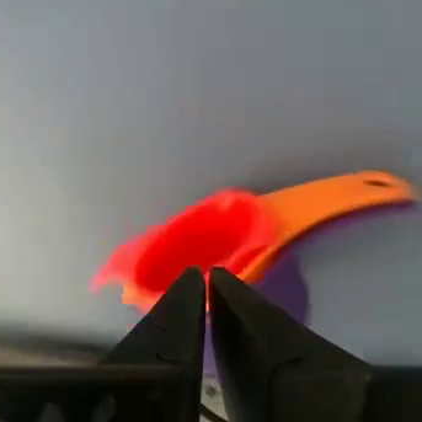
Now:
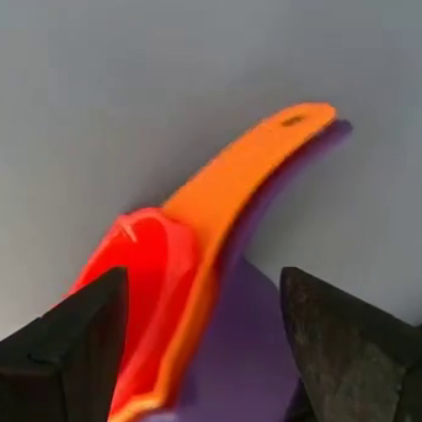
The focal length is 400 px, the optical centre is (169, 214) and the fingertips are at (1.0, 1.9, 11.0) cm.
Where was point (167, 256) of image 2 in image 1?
[249, 231]
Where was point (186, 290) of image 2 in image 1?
[252, 257]
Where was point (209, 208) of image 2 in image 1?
[292, 214]
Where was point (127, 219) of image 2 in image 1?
[230, 194]
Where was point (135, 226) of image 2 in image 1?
[234, 202]
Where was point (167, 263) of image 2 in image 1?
[248, 236]
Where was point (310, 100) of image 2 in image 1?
[396, 173]
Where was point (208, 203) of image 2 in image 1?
[293, 210]
